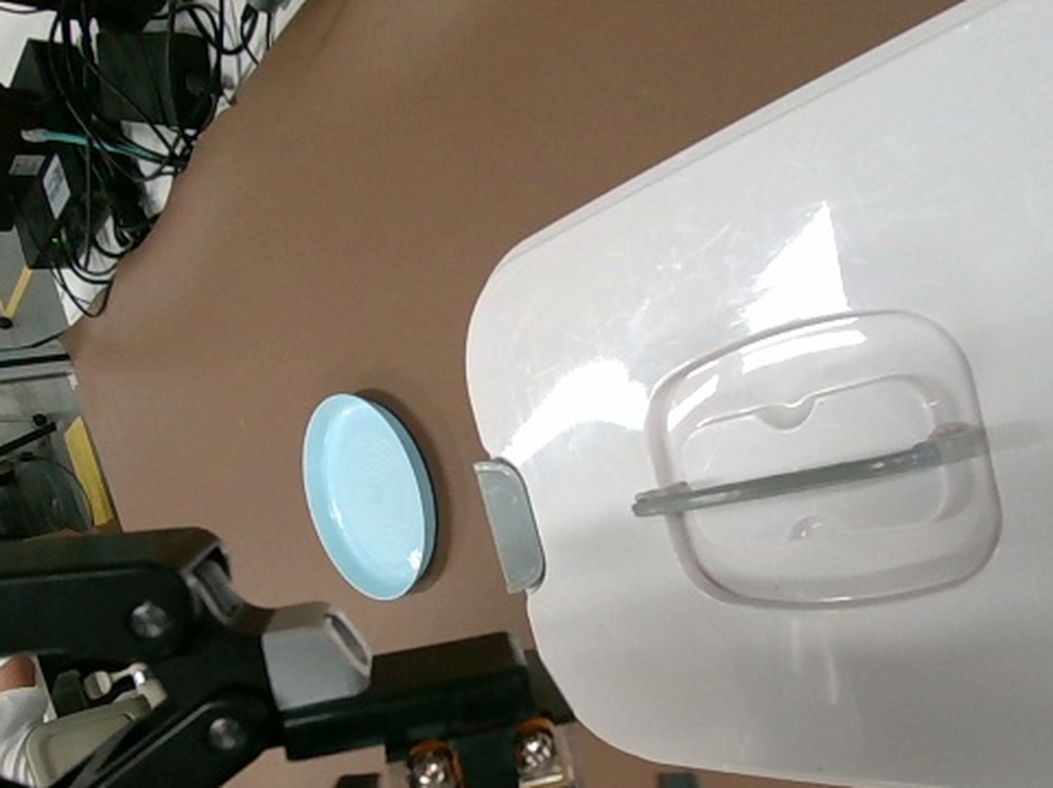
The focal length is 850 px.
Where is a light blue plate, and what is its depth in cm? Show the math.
Location: (368, 484)
Edges: (337, 397), (403, 594)
Span in pixels = sqrt((403 - 337)^2 + (594 - 397)^2) = 208 px
Actual span: about 18.6 cm
Depth = focal length * actual span / span in pixels = 850 * 18.6 / 208 = 76.0 cm
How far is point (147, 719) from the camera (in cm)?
21.8
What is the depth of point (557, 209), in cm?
54.6
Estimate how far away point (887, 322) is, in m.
0.265
